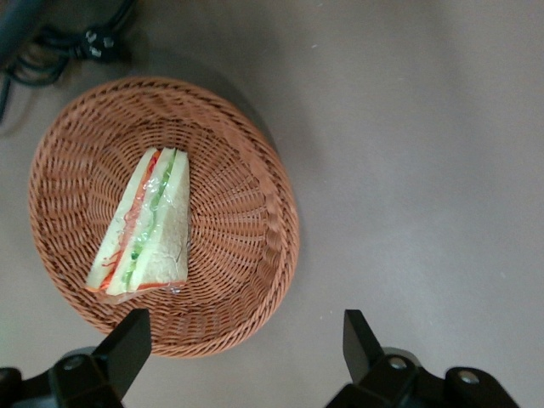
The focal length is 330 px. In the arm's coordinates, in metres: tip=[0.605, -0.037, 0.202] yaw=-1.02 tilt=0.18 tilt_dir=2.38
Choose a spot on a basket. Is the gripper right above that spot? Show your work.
Basket: at (272, 213)
Spot straight below the gripper: (289, 228)
Error right in the picture ~ -0.020 m
Error up in the picture ~ 0.009 m
Picture right, in the arm's axes = (cos(yaw), sin(yaw)) = (cos(-1.02), sin(-1.02)) = (0.523, -0.852)
Picture up, in the arm's axes = (-sin(yaw), cos(yaw)) = (0.852, 0.523)
Move = error right * picture right + error up * picture up = -0.020 * (0.523, -0.852) + 0.009 * (0.852, 0.523) = (-0.003, 0.022) m
Goal = tip + move = (0.605, -0.037) + (-0.003, 0.022) = (0.602, -0.015) m
Distance to move = sqrt((-0.003)**2 + 0.022**2) = 0.022 m
Lined up (within 0.02 m)? 0.022 >= 0.02, so no
